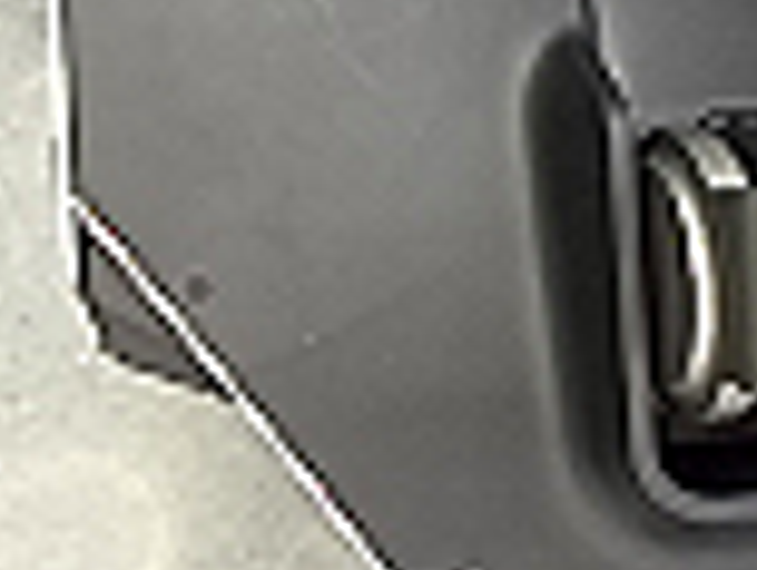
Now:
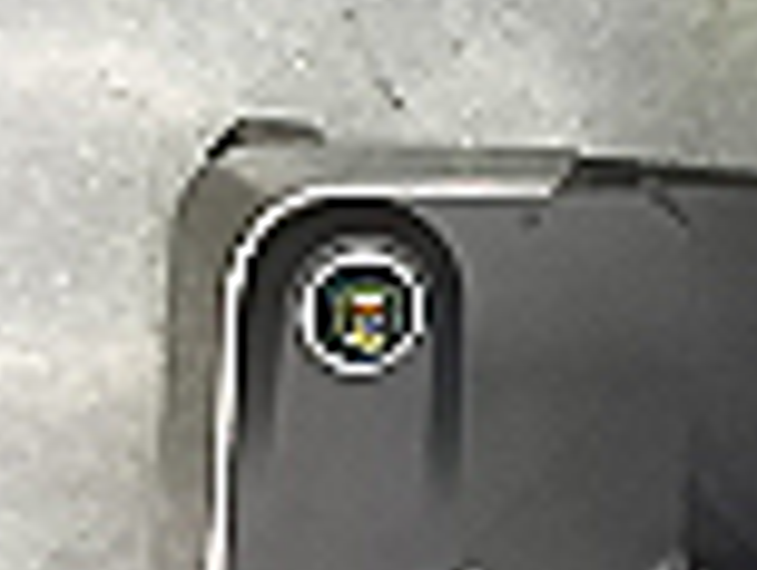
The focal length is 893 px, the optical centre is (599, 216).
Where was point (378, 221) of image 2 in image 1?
out of view
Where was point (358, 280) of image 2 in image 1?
out of view
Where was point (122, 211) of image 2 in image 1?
out of view
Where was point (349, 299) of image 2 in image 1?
out of view
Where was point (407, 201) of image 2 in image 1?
out of view
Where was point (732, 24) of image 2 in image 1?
out of view
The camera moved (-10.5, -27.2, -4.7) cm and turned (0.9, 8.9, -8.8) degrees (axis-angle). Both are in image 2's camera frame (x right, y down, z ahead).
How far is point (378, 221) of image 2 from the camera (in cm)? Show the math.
In image 1: out of view, so can't triangulate
Depth by eye ≈ 40.7 cm
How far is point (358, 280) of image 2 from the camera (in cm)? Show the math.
In image 1: out of view, so can't triangulate
Depth by eye ≈ 39.4 cm
